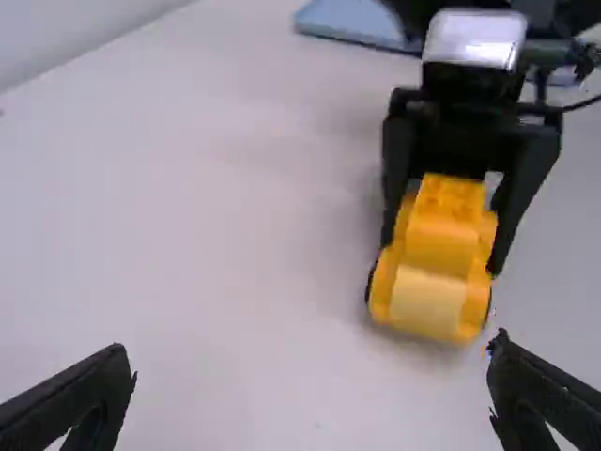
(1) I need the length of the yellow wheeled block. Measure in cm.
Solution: 8.6
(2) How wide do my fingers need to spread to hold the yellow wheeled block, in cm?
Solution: 5.0
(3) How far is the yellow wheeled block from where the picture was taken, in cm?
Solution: 17.7
